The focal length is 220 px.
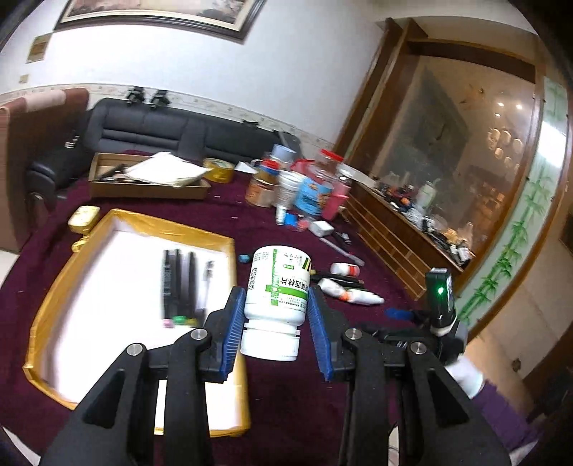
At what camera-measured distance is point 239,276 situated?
37.6 centimetres

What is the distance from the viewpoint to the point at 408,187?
1247 millimetres

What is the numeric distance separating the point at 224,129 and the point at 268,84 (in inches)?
21.62

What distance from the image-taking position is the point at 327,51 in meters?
1.39

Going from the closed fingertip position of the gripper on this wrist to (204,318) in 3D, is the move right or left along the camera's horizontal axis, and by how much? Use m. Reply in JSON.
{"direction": "left", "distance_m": 0.092}

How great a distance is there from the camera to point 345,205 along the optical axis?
1555 mm

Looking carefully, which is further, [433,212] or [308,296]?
[433,212]

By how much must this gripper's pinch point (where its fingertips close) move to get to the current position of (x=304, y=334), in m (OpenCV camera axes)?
(0.045, 0.120, 0.189)

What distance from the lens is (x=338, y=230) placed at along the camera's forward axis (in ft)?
2.40

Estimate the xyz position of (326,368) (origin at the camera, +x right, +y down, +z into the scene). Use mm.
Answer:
(18, 47, 67)

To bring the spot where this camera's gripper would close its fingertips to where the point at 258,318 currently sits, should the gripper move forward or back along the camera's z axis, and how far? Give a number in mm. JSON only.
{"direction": "back", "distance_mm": 24}

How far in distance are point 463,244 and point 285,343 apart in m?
1.23

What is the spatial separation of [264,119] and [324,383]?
1.87 meters

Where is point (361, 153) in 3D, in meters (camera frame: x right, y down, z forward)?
(0.699, -0.662, 1.606)

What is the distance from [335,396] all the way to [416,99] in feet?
6.14

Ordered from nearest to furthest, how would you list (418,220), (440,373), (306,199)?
(440,373)
(306,199)
(418,220)

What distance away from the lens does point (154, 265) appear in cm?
30.5

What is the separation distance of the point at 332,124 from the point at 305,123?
28.3cm

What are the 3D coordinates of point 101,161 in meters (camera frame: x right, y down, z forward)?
(-0.479, -0.204, 0.445)

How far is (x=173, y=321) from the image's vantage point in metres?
0.23

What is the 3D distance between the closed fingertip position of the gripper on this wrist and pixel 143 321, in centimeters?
19.9

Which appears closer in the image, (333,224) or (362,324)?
(362,324)

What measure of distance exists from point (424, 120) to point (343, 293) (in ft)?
4.91

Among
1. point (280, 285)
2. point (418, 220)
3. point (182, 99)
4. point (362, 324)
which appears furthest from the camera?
point (182, 99)

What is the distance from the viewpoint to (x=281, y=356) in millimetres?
100

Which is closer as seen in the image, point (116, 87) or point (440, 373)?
point (440, 373)

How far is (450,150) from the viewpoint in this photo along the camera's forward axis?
96.4 cm
